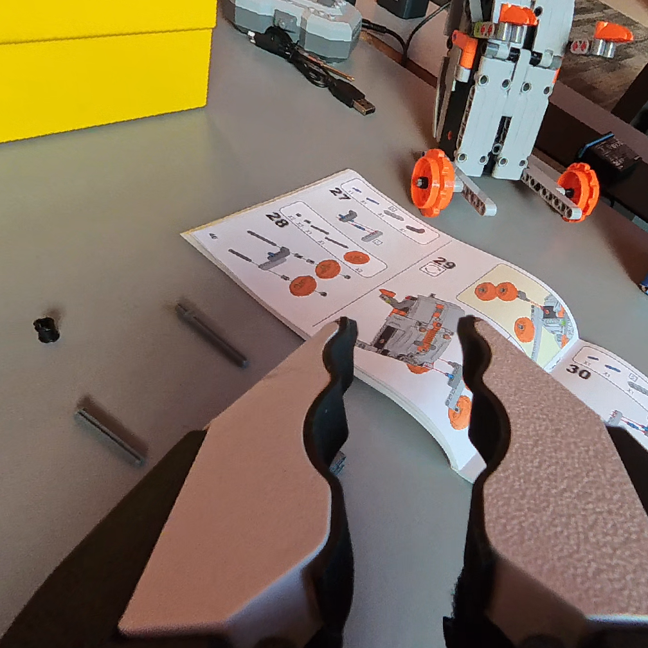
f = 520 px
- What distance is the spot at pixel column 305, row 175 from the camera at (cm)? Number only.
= 34.5
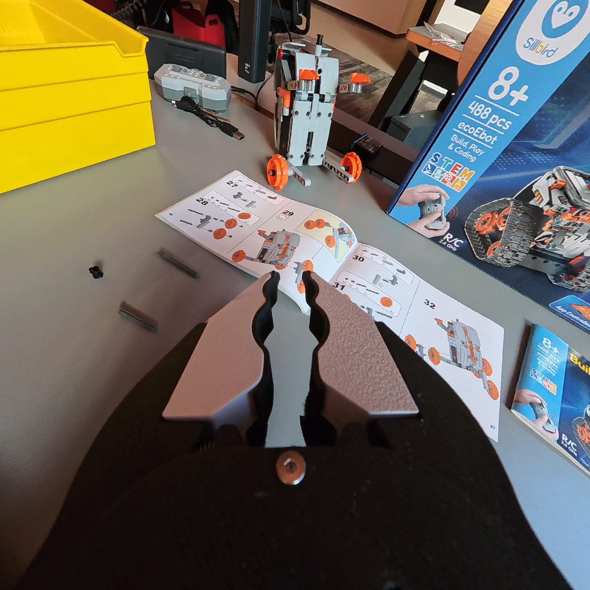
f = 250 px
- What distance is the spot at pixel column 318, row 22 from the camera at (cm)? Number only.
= 448.2
